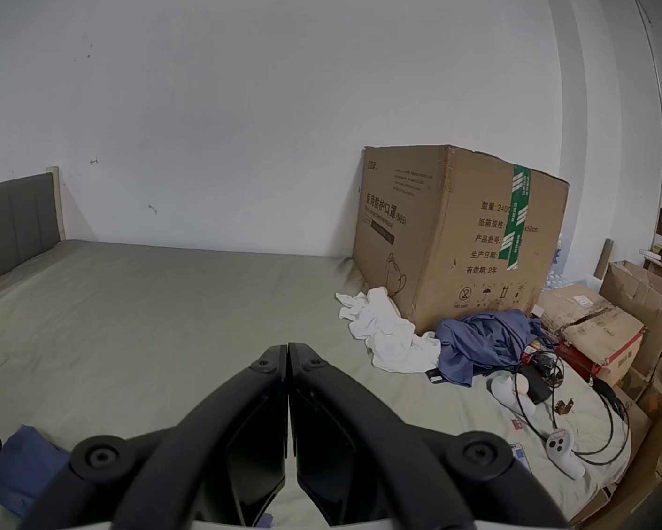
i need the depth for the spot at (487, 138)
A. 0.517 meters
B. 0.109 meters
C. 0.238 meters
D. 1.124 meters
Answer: D.
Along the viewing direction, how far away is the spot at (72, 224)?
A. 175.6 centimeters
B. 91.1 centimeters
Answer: B.
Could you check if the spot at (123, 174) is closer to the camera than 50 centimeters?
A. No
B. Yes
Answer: A.
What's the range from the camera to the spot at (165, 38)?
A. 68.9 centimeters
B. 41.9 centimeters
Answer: A.
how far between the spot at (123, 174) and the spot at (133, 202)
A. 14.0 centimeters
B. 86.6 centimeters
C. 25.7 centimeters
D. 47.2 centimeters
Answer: A.
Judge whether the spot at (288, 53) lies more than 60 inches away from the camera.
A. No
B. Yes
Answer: A.
